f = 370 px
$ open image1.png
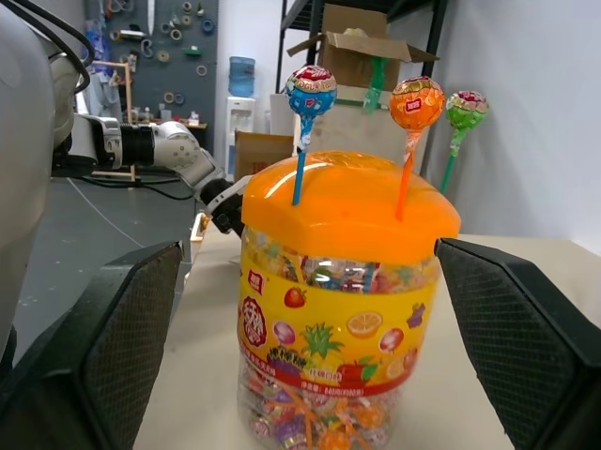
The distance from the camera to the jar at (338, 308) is 8.3 in.
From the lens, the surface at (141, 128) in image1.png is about 18.3 in away.
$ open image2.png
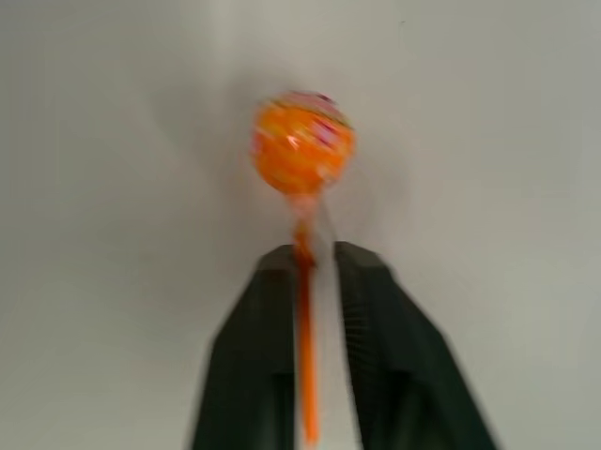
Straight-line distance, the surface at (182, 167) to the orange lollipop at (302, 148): 1.4 in.
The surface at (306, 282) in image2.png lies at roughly 3.6 in from the camera.
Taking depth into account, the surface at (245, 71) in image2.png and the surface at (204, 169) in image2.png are 1.1 in apart.
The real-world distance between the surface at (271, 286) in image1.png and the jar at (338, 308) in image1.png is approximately 1.6 in.
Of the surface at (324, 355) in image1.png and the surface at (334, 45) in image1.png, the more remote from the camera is the surface at (334, 45) in image1.png.
